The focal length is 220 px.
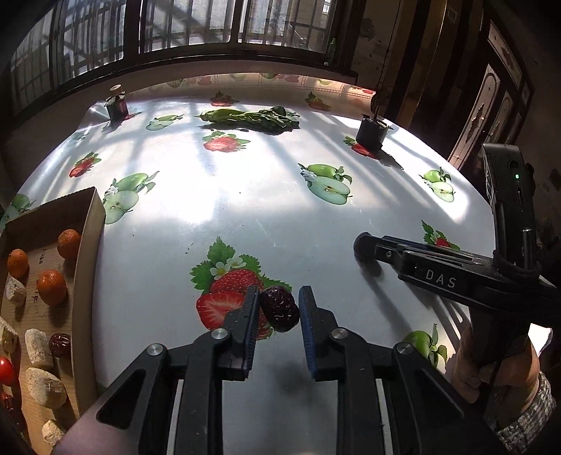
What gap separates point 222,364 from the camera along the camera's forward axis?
0.215 ft

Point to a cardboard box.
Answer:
(89, 242)

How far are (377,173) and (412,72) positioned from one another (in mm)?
1207

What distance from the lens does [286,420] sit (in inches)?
4.01

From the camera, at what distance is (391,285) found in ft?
0.599

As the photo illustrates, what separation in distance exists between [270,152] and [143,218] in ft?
0.661

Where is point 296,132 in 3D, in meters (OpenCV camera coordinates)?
(0.031, -0.196, 0.373)

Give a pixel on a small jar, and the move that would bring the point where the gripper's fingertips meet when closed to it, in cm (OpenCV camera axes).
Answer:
(117, 105), offset (-41.0, -36.6, 22.3)

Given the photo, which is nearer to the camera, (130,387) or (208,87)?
(130,387)

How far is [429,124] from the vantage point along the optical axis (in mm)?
999

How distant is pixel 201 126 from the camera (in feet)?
1.137

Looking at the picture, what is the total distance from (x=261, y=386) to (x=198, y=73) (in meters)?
1.261

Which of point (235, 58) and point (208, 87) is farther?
point (235, 58)

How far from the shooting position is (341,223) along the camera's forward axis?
0.226 metres

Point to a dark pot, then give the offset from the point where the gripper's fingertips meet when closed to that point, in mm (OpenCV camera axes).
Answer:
(372, 135), offset (182, -232, 232)

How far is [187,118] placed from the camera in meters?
0.375

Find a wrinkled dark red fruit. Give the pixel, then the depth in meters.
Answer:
(279, 313), 0.113 meters

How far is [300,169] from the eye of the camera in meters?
0.282

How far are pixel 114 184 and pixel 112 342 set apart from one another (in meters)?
0.207

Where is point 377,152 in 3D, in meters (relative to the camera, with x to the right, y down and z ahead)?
(0.197, -0.168, 0.381)
